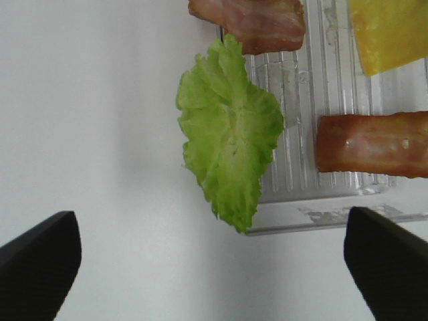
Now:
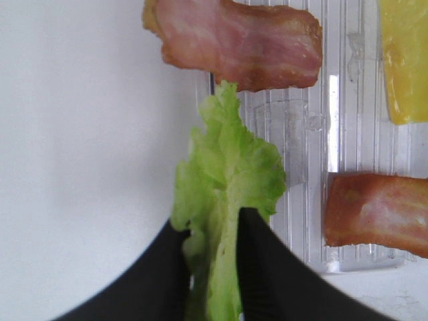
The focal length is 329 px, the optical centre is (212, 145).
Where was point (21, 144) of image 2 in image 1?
[89, 99]
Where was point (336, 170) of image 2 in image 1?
[323, 113]
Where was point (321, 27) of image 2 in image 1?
[302, 5]
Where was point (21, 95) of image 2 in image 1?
[90, 65]
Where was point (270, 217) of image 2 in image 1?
[272, 150]
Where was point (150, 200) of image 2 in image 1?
[181, 139]
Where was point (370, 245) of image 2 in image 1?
[355, 173]
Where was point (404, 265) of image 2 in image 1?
[386, 190]
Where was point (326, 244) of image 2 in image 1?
[318, 171]
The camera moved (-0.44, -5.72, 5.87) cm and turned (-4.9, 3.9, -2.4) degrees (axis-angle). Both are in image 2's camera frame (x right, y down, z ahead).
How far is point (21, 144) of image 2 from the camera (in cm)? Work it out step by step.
In image 1: (89, 99)
Lens distortion: small
Without the rotation = (89, 99) rotated by (4.9, -3.9, 2.4) degrees = (63, 62)
Parallax in y = 62 - 144 = -82 px
Pixels from centre = 62 - 145 = -83 px
Depth = (focal length * move down - pixels from centre * move ahead) / parallax = (329 * (-5.72) - (-83) * 5.87) / (-82) = (-1881.88 - (-487.21)) / (-82) = -1394.67 / (-82) = 17.0 cm
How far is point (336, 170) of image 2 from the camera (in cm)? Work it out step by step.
In image 1: (323, 113)
Lens distortion: small
Without the rotation = (323, 113) rotated by (4.9, -3.9, 2.4) degrees = (301, 89)
Parallax in y = 89 - 170 = -81 px
Pixels from centre = 89 - 145 = -56 px
Depth = (focal length * move down - pixels from centre * move ahead) / parallax = (329 * (-5.72) - (-56) * 5.87) / (-81) = (-1881.88 - (-328.72)) / (-81) = -1553.16 / (-81) = 19.2 cm
